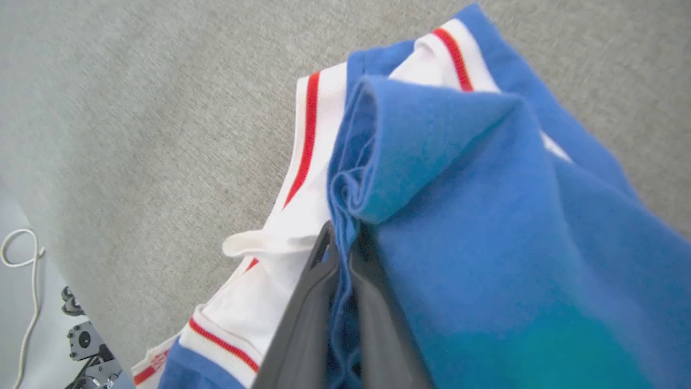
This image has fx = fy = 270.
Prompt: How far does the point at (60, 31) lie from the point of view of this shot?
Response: 16.5 centimetres

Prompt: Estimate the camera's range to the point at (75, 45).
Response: 15.9 centimetres

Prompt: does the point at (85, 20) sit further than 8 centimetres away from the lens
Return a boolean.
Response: True

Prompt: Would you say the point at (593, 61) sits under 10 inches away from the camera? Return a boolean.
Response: True

